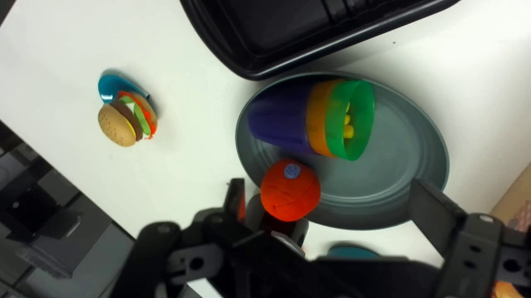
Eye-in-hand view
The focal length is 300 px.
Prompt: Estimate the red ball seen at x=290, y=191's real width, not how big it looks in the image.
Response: 7.8 centimeters

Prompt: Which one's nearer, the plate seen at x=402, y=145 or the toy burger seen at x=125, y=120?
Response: the plate

